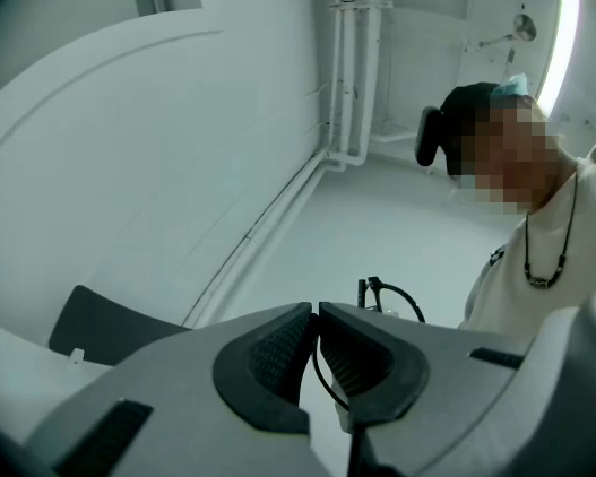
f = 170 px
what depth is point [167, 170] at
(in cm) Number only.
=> 50.8
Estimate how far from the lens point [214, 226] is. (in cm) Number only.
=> 81.1
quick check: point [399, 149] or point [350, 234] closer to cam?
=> point [350, 234]
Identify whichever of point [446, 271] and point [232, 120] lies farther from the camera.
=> point [446, 271]
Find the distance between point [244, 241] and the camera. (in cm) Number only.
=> 102.6
